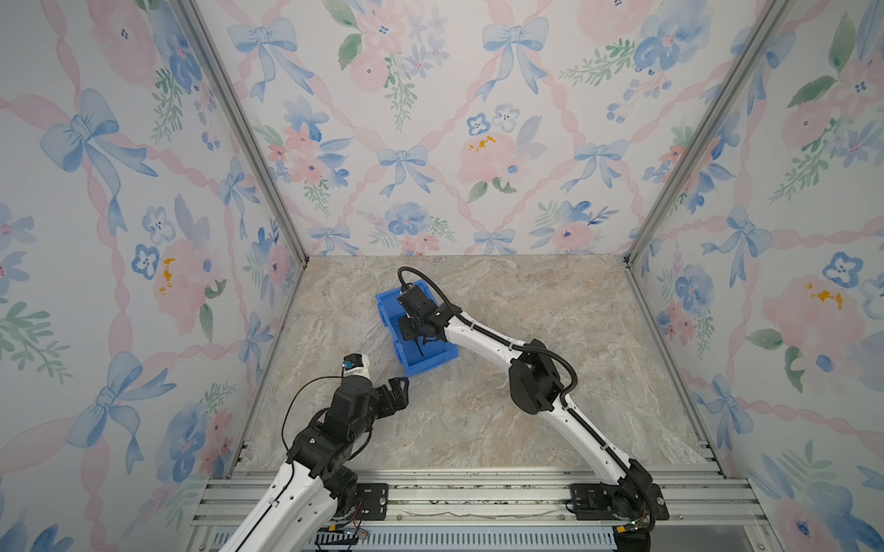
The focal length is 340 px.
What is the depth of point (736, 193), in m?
0.821
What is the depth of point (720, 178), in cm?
87.1
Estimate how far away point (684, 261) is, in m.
1.002
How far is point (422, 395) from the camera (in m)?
0.913
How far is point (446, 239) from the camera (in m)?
1.208
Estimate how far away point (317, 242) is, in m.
1.213
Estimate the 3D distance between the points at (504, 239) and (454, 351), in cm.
47.7
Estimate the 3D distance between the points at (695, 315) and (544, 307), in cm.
40.4
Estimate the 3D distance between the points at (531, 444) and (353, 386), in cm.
48.0
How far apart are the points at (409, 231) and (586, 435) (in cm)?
81.2
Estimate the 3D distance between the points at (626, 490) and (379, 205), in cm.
96.0
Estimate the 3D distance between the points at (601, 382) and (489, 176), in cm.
66.5
